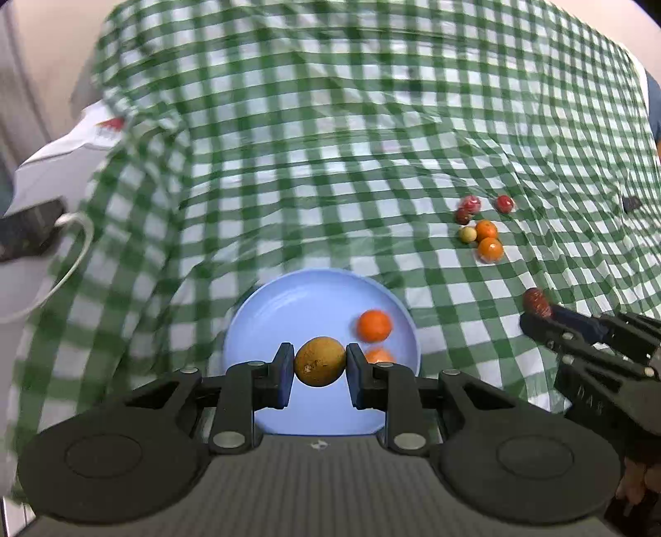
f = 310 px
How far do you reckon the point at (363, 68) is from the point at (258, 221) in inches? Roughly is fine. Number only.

15

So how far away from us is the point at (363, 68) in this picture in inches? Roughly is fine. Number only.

20

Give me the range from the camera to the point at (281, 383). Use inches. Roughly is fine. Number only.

4

